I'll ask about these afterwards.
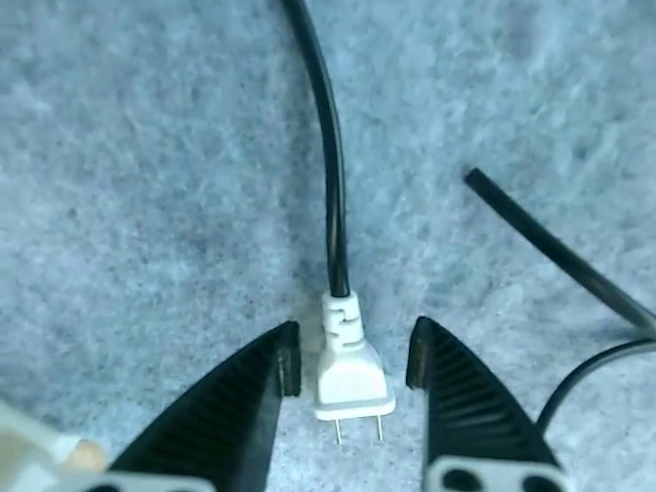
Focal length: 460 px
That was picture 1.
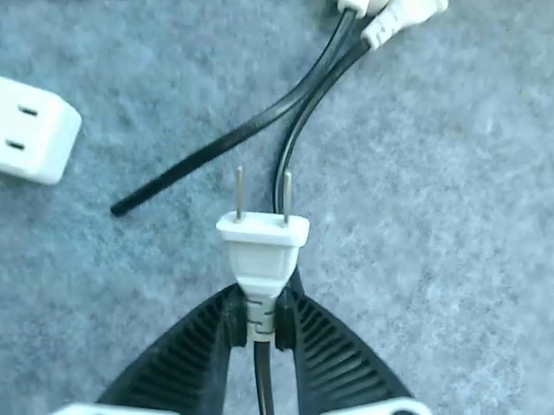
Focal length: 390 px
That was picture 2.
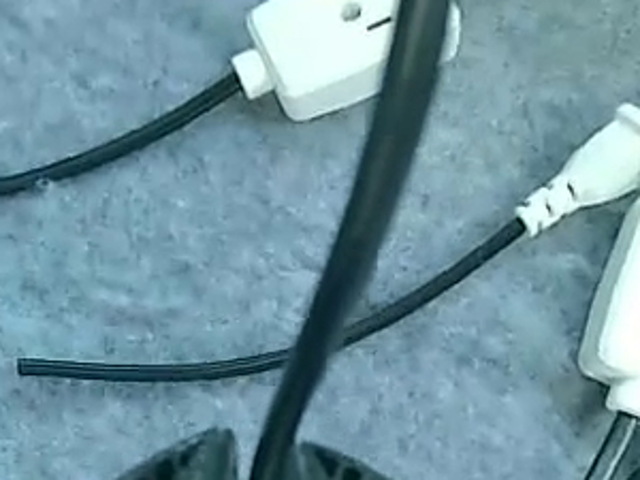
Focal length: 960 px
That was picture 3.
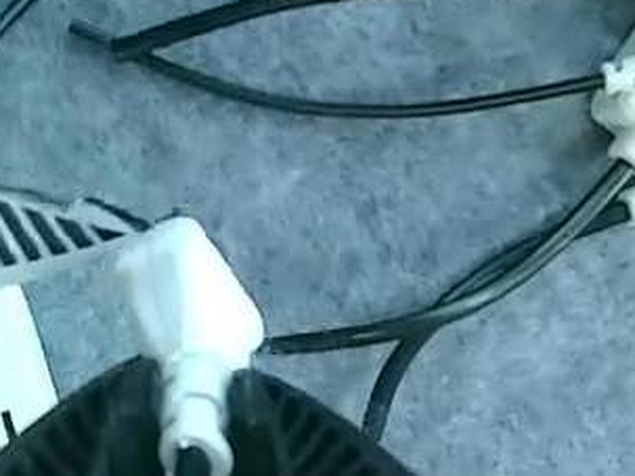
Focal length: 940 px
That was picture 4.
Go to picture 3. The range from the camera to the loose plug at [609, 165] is 23.5 cm.
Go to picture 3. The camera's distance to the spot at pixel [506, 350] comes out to 23.4 cm.
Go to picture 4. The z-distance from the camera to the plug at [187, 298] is 12.7 cm.
